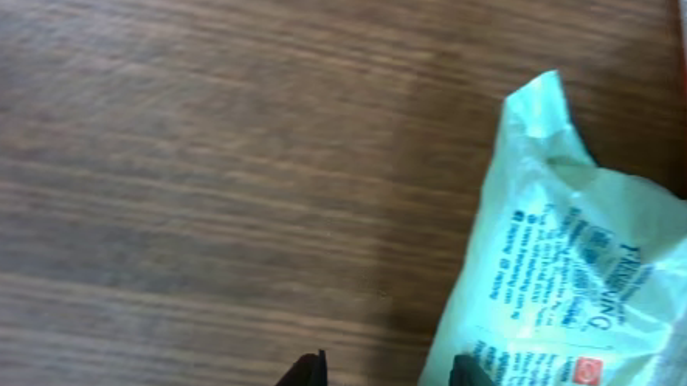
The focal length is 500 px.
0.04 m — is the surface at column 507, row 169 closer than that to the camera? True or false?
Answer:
False
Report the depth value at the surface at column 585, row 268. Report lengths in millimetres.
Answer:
85 mm
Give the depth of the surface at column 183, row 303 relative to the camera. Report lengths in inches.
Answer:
4.5 in
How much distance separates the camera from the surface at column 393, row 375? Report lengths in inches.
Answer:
4.6 in
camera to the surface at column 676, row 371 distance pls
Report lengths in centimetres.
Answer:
8.8 cm
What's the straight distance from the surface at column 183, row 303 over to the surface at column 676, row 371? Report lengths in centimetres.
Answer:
10.1 cm
